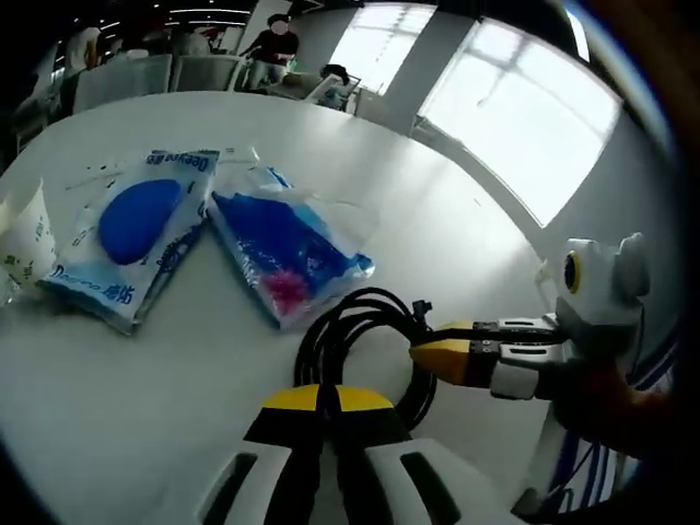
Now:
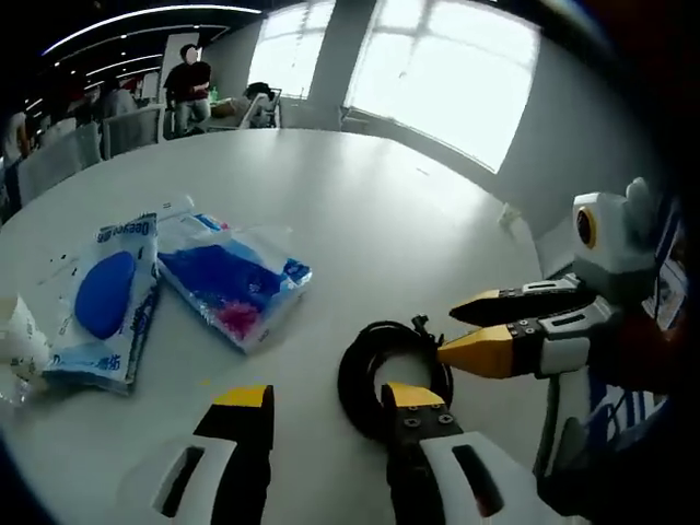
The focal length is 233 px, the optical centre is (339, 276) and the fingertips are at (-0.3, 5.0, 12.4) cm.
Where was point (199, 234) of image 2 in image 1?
[269, 187]
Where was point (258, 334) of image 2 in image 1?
[302, 312]
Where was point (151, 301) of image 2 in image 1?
[189, 240]
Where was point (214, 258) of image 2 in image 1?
[278, 217]
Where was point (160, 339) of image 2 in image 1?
[185, 284]
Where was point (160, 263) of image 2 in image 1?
[212, 203]
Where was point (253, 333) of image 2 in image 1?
[298, 310]
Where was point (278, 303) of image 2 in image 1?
[336, 288]
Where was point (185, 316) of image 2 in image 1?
[221, 267]
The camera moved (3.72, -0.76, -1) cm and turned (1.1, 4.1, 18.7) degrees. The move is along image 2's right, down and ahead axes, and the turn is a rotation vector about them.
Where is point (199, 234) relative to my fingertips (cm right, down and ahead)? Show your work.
In image 1: (269, 187)
Lens distortion: too large to triangulate
Estimated depth ≈ 21.2 cm
Right of the camera ≈ -14.8 cm
Down from the camera ≈ -4.4 cm
Offset = (right, down, depth) − fingertips = (-14.8, -4.4, 21.2) − (-0.3, 5.0, 12.4) = (-14.5, -9.4, 8.8) cm
Between the fingers? no
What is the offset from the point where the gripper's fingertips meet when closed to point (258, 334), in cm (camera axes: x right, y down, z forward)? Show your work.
In image 1: (302, 312)
Lens distortion: too large to triangulate
Estimated depth ≈ 18.0 cm
Right of the camera ≈ -6.7 cm
Down from the camera ≈ 4.8 cm
Offset = (right, down, depth) − fingertips = (-6.7, 4.8, 18.0) − (-0.3, 5.0, 12.4) = (-6.4, -0.2, 5.6) cm
Between the fingers? no
